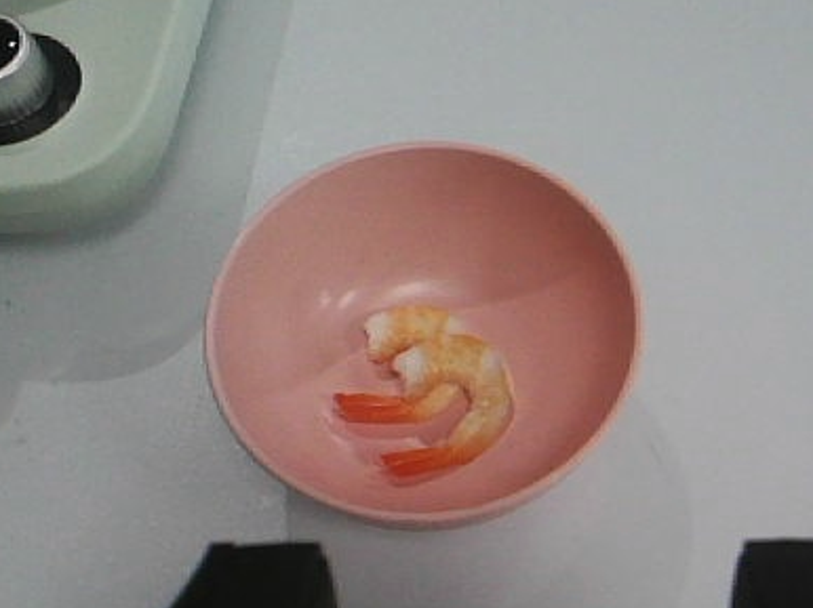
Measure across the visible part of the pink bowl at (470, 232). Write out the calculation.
True size ≈ 13.2 cm
Edges: (238, 238), (607, 423)
Size in pixels = √((607 - 238)² + (423 - 238)²) = 413 px
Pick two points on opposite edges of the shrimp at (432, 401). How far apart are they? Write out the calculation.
True size ≈ 4.4 cm
Edges: (400, 353), (471, 459)
Size in pixels = √((471 - 400)² + (459 - 353)²) = 128 px
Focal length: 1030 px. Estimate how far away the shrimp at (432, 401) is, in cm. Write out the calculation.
Depth = focal length · true size / size in pixels = 1030 · 4.4 / 128 = 35.4 cm
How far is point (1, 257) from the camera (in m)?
0.397
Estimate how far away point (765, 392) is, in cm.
37.7
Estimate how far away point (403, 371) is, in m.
0.353
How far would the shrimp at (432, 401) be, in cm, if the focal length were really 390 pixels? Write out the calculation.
Depth = focal length · true size / size in pixels = 390 · 4.4 / 128 = 13.4 cm
